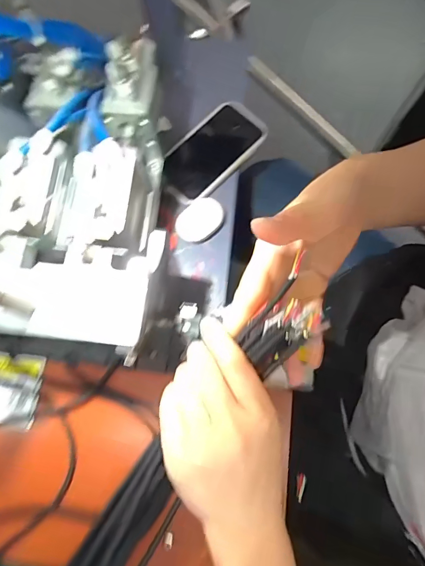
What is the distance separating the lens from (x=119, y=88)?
1.072 feet

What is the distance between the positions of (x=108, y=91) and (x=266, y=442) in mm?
316

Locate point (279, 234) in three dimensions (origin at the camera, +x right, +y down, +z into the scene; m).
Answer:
(0.034, -0.025, 0.188)

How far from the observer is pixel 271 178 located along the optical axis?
60.7 cm

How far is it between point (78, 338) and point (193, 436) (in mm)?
97

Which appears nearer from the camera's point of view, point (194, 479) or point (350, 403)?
point (194, 479)

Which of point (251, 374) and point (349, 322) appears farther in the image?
point (349, 322)

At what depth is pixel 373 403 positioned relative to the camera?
0.319m

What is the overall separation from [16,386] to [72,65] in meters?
0.295

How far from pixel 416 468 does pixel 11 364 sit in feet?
1.025

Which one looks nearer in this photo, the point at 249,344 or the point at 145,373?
the point at 249,344

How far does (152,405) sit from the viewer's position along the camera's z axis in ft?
0.992

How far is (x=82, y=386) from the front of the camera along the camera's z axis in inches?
11.88

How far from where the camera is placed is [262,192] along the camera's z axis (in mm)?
609

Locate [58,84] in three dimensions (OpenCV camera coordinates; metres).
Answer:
(-0.141, -0.182, 0.337)

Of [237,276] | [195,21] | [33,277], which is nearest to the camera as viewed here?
[33,277]

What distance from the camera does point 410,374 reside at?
0.784 ft

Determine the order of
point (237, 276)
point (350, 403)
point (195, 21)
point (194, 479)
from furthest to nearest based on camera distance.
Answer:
1. point (195, 21)
2. point (237, 276)
3. point (350, 403)
4. point (194, 479)

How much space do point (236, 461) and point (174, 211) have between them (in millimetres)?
344

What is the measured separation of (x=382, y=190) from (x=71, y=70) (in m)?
0.296

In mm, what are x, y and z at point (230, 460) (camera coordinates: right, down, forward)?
(10, 100, 206)

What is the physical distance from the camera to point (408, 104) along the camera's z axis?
0.722 m

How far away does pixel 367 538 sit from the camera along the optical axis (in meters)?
0.369
